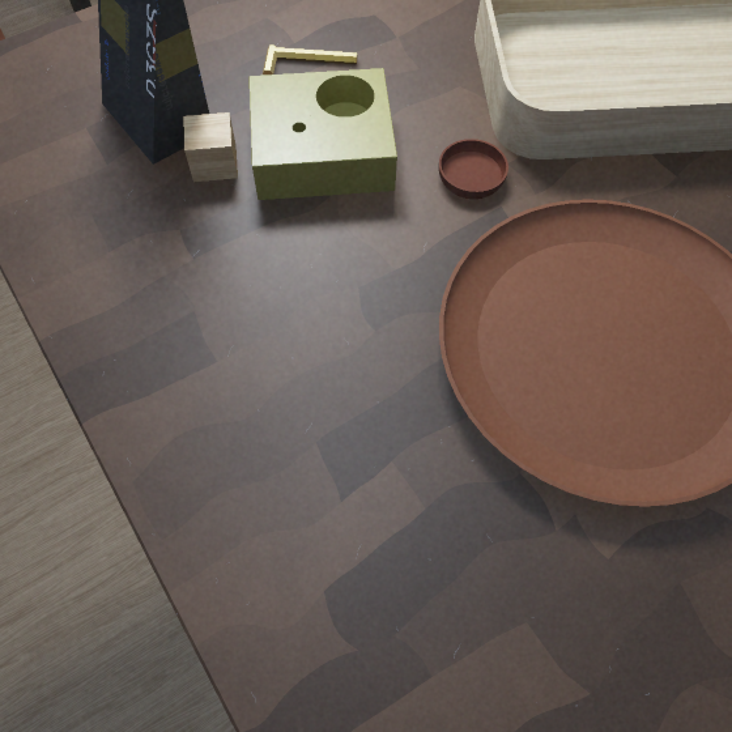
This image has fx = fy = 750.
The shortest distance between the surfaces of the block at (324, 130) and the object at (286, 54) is 1.6 inches.
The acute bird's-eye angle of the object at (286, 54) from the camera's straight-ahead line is 86°.
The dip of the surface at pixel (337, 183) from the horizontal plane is 90°.
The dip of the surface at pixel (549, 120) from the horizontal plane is 90°.
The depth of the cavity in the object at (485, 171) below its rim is 0.4 inches.
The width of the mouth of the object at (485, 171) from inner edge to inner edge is 2.0 inches.
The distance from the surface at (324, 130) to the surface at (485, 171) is 5.3 inches.
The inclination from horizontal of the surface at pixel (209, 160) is 90°.
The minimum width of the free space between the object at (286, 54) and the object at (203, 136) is 3.2 inches.
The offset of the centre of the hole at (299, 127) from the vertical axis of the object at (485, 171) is 5.4 inches.
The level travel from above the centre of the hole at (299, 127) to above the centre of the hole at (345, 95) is 1.9 inches.
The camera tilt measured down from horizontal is 62°.
